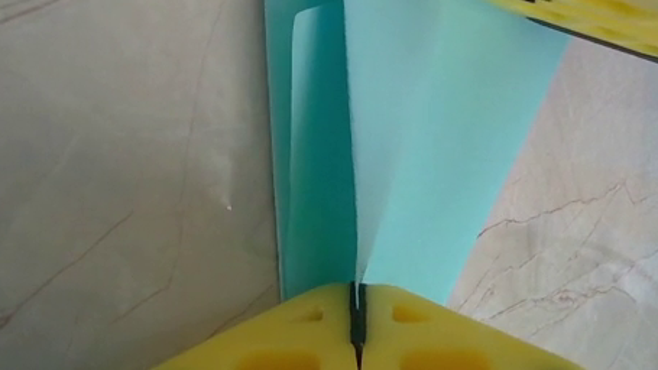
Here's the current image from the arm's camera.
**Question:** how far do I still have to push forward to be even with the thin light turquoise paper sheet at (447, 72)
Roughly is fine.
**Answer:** 3 centimeters

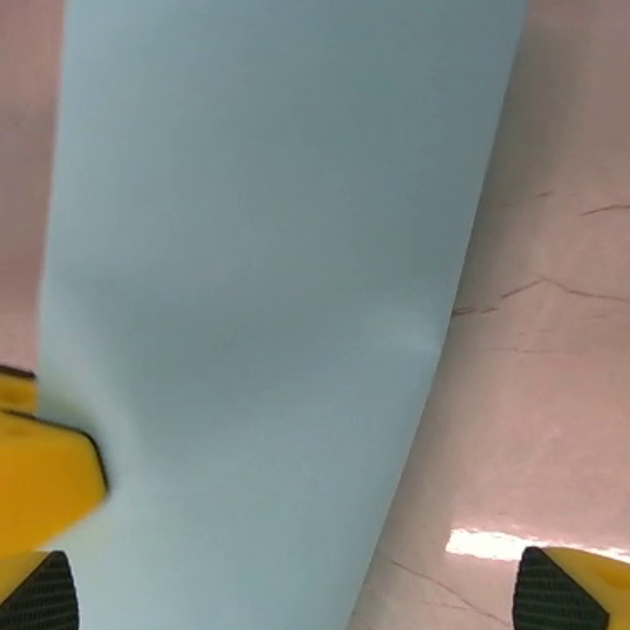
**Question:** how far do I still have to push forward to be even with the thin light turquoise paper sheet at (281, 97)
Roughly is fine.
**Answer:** 5 centimeters

